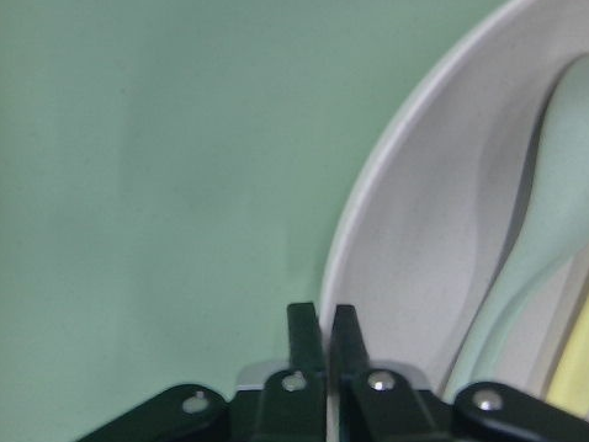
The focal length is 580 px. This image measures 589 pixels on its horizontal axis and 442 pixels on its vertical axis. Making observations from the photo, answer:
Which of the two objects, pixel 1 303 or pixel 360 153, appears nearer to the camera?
pixel 1 303

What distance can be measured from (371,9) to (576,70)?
0.238ft

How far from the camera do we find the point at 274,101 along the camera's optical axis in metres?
0.157

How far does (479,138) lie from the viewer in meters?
0.181

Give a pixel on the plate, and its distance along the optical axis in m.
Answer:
(430, 217), 0.183 m

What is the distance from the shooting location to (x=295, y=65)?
0.156 metres

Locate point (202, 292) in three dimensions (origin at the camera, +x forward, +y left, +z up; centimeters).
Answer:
(16.8, 2.7, -2.1)

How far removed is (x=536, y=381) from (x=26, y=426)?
0.188 metres

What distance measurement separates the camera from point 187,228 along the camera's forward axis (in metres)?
0.160

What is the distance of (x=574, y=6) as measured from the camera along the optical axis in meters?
0.171

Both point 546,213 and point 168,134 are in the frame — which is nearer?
point 168,134

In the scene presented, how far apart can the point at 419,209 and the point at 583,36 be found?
0.247ft

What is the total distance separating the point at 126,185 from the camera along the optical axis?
0.149 metres

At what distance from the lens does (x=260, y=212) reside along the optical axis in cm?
16.7

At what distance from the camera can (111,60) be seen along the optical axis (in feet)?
0.450

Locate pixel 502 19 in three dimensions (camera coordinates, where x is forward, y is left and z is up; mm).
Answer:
(164, -59, 58)

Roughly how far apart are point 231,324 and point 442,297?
7.3 cm

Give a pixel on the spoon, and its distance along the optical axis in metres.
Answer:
(567, 191), 0.186 metres

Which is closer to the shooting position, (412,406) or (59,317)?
(412,406)
